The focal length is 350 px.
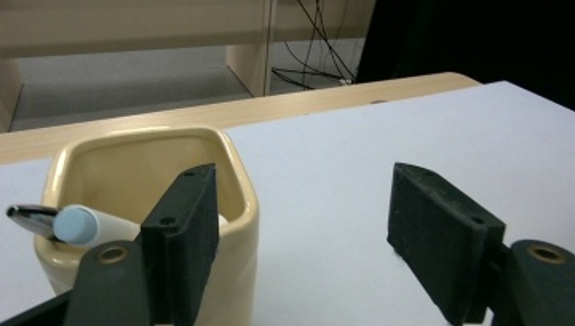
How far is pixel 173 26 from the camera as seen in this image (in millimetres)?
1492

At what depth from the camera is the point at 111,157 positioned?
0.179 meters

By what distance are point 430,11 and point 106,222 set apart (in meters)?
1.464

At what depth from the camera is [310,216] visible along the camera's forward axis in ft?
0.983

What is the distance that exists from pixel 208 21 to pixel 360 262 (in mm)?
1514

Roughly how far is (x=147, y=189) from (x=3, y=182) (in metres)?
0.191

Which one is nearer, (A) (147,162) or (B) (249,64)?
(A) (147,162)

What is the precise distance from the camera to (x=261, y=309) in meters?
0.226

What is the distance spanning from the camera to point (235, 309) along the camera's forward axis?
6.49 inches

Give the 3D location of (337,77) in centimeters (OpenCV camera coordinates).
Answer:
(29.8, -50.8, 207.8)

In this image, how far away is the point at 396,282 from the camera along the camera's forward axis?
255 millimetres

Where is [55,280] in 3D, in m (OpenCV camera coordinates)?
(-0.083, 0.042, 0.119)

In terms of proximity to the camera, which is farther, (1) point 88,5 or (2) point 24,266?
(1) point 88,5

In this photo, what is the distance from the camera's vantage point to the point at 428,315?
0.775 ft

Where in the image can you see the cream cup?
(237, 213)

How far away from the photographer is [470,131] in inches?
18.01

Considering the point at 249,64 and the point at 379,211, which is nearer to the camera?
the point at 379,211

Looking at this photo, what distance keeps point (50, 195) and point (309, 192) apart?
0.728 feet
